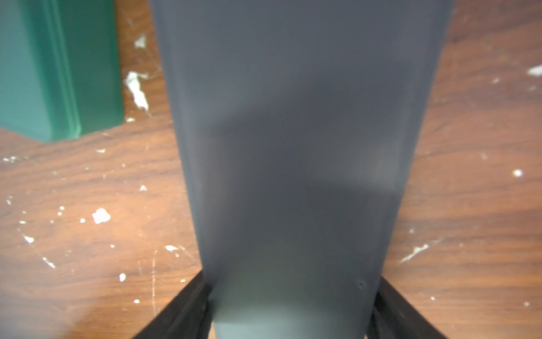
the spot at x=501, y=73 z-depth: 63 millimeters.
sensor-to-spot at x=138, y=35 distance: 78 millimeters.
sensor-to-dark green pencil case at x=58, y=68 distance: 63 millimeters.
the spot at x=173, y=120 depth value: 70 millimeters.
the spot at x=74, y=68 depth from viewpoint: 66 millimeters.
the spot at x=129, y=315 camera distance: 153 millimeters.
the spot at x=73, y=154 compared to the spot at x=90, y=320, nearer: The spot at x=73, y=154.
